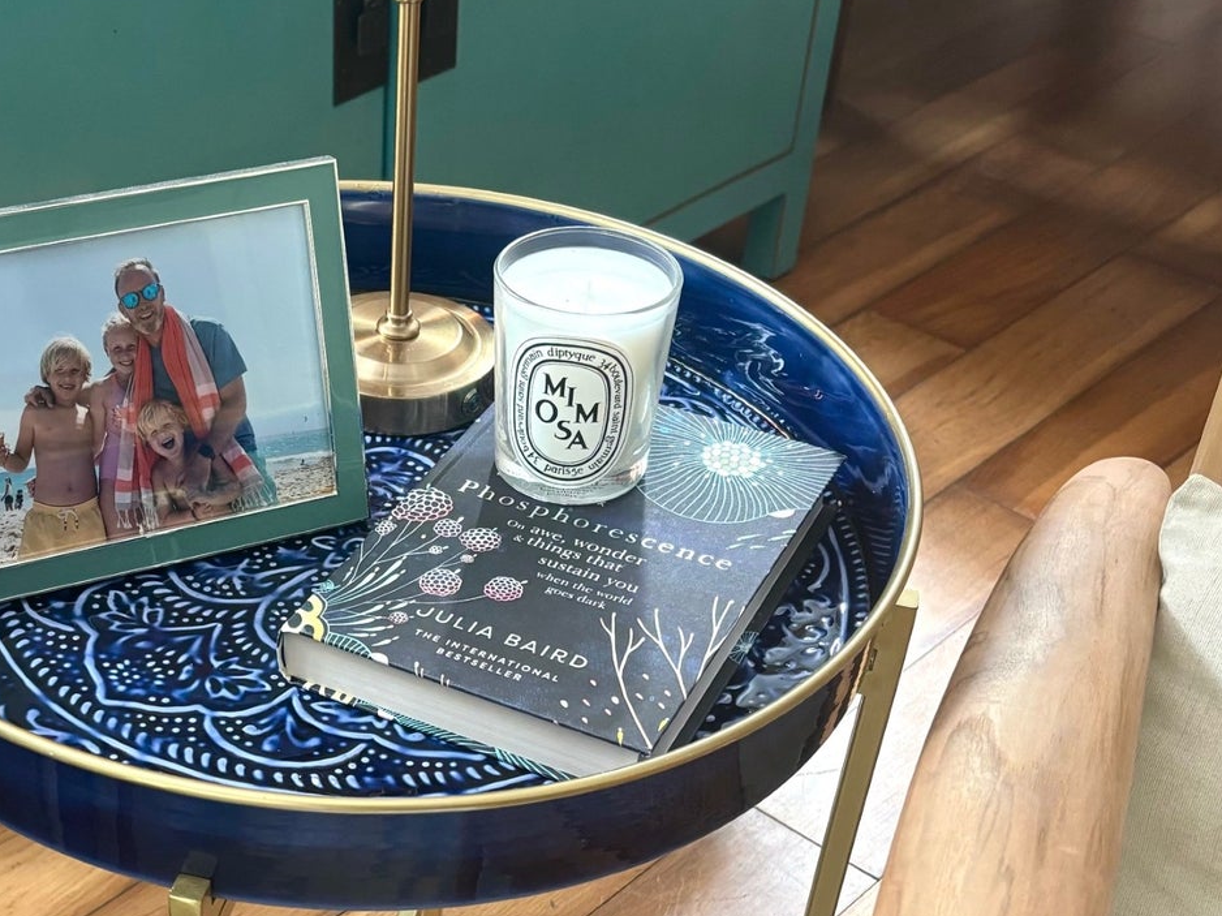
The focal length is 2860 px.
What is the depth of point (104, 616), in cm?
113.0
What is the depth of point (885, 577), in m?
1.16
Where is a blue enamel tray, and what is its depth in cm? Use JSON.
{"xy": [321, 769], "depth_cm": 106.3}
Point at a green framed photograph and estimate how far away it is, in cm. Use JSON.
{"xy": [110, 379], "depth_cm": 110.6}
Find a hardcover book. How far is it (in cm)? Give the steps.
Position in the image: (567, 596)
Edges: (291, 676), (818, 520)
Size in the image = sqrt((818 - 291)^2 + (676 - 520)^2) = 550 px
Real size: about 21.4 cm
Distance = focal length * real size / size in the image = 2860 * 21.4 / 550 = 111.3 cm
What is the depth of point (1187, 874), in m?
1.13
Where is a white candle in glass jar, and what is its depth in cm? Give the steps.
Position in the image: (580, 360)
Edges: (564, 500), (594, 229)
Size in the image = sqrt((594 - 564)^2 + (500 - 229)^2) = 273 px
Real size: about 10.9 cm
Distance = focal length * real size / size in the image = 2860 * 10.9 / 273 = 114.2 cm
